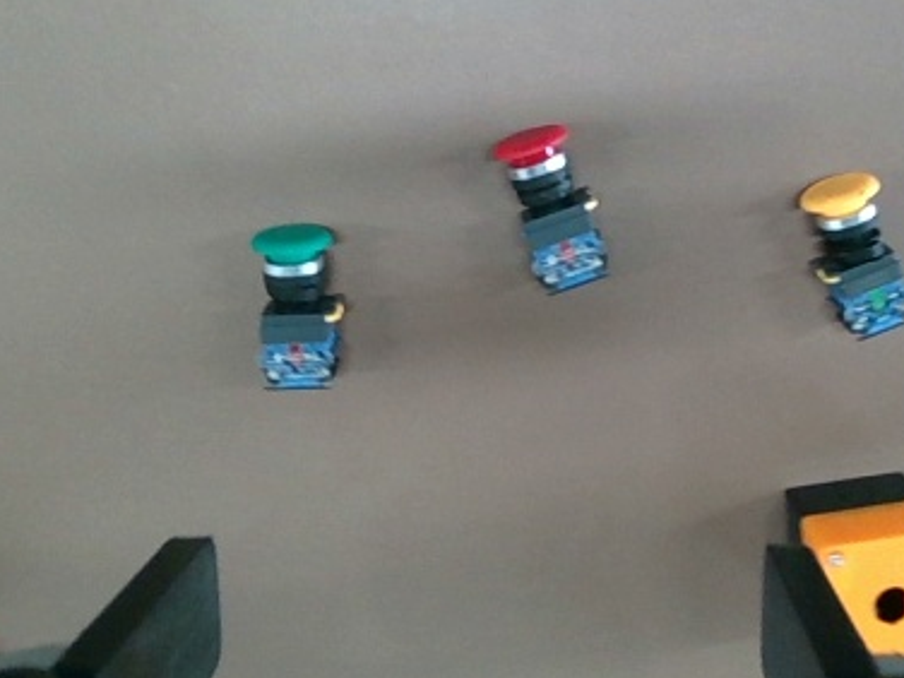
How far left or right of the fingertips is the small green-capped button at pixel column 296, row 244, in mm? left: 114
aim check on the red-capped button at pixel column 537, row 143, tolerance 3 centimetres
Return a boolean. false
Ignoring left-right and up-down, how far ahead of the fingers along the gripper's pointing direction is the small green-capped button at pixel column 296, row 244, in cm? 29.1
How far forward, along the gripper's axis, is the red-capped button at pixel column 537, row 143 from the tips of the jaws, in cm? 29.2
